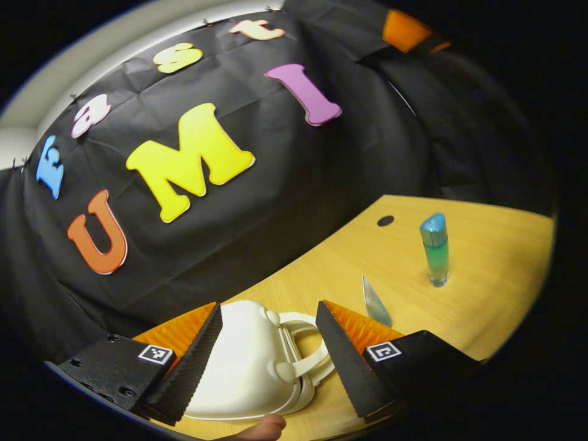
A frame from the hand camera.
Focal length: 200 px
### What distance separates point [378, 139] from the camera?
0.572 m from the camera.

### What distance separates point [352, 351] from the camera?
0.071 m from the camera.

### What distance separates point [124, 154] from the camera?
0.397 m from the camera.

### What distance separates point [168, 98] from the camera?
0.402 m from the camera.

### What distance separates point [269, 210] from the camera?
0.525 m from the camera.

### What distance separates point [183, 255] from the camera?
0.485 m from the camera.

